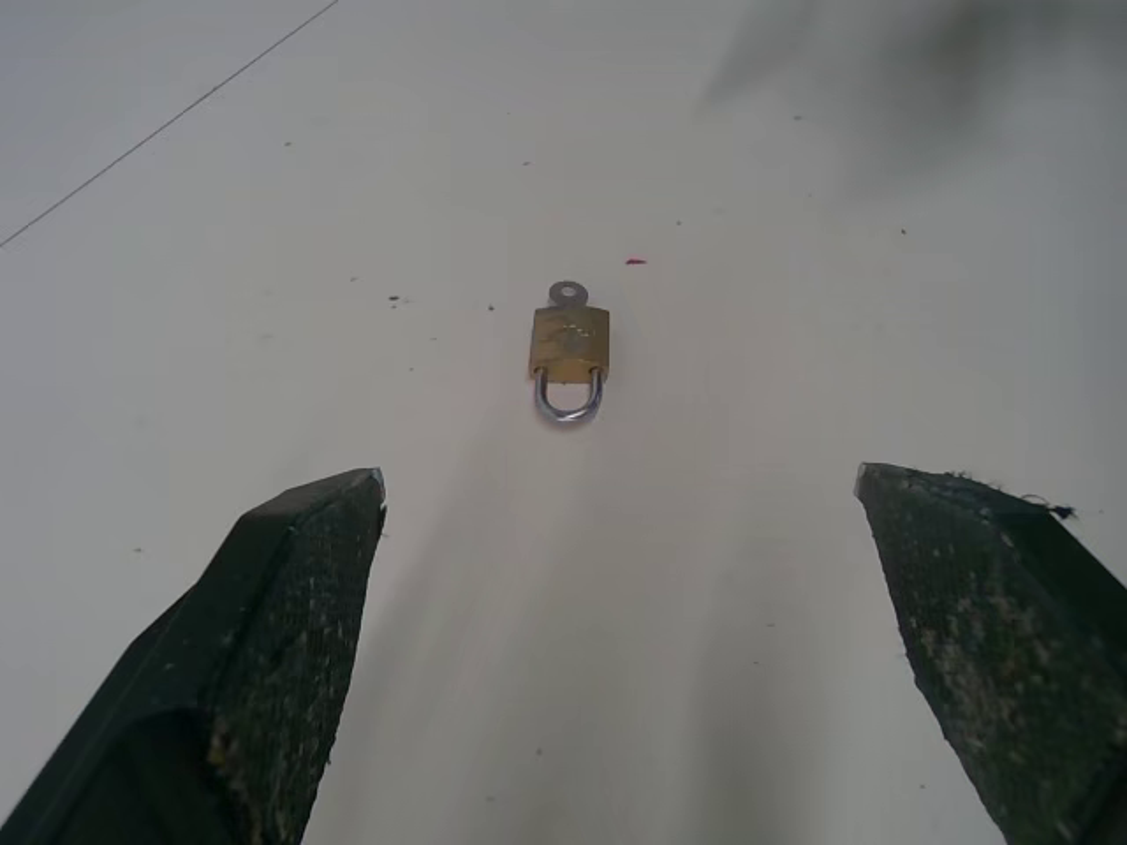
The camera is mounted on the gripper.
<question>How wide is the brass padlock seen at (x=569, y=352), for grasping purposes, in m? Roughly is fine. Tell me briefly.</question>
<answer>0.02 metres or so.</answer>
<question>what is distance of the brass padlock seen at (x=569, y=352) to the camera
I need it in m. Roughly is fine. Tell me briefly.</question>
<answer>0.20 metres or so.</answer>
